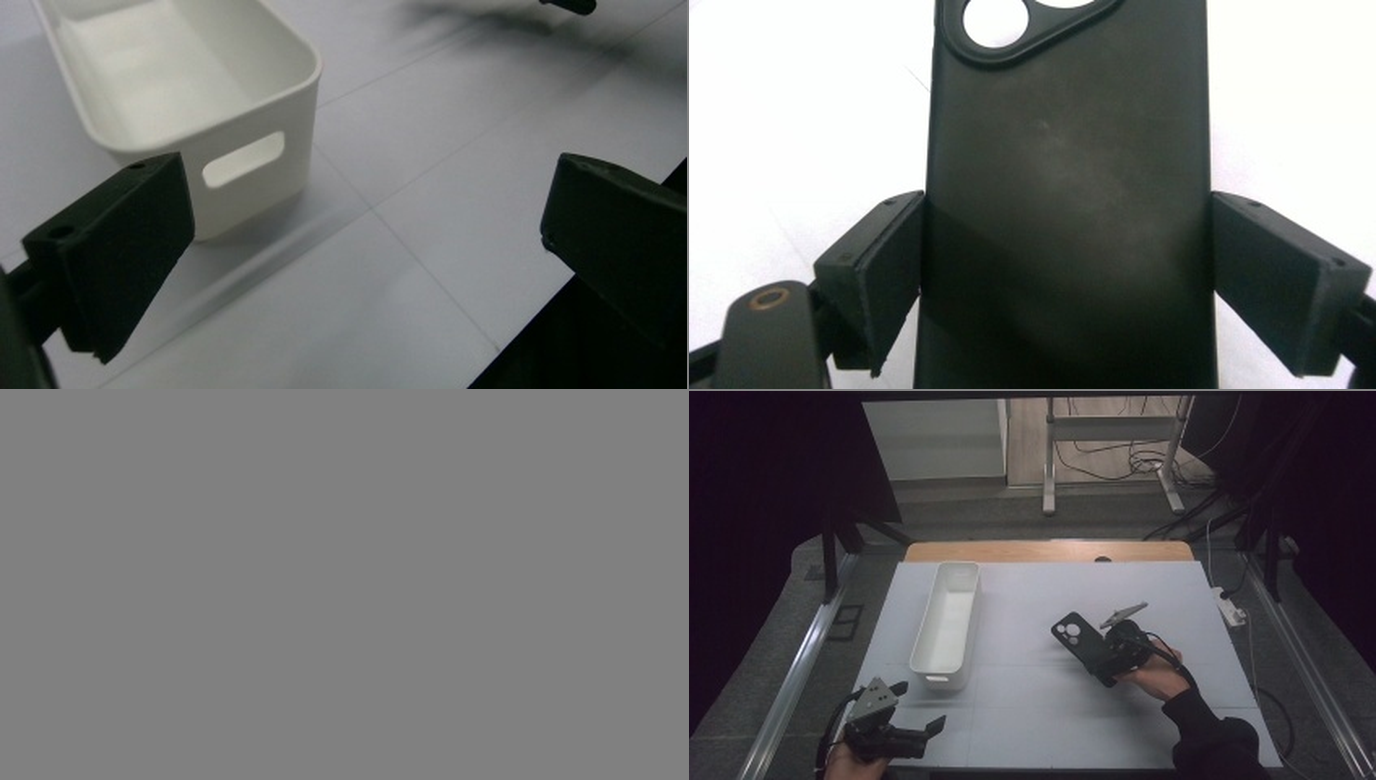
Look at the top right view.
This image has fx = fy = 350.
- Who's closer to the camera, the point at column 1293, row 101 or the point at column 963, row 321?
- The point at column 963, row 321 is nearer.
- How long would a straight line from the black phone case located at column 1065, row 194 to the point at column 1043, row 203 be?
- Close to 0.6 centimetres.
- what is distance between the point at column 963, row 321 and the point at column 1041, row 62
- Straight line: 6.4 centimetres.
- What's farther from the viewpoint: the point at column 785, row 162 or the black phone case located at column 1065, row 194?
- The point at column 785, row 162 is the farther one.
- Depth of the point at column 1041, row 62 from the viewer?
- Approximately 8.4 centimetres.
